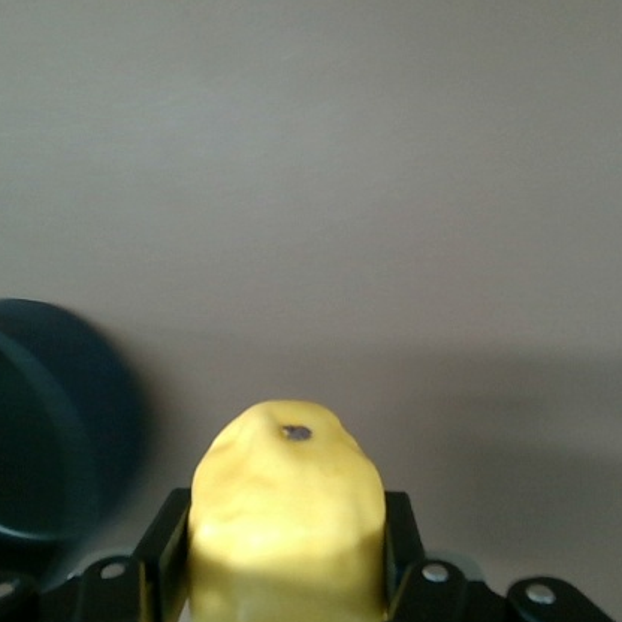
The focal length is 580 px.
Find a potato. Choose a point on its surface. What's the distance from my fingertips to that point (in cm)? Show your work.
Where the fingertips would meet: at (293, 522), depth ≈ 16.4 cm
Potato: at (287, 542), depth ≈ 12.6 cm
Ahead = object depth − fingertip depth = 12.6 − 16.4 = -3.8 cm
Right of the fingertips ≈ 0.1 cm
Down from the fingertips ≈ -0.9 cm
Distance = √(ahead² + right² + down²) = √((-3.8)² + 0.1² + (-0.9)²) = 3.9 cm
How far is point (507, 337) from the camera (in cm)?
32.3
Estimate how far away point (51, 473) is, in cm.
33.4
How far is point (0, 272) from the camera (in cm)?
35.2
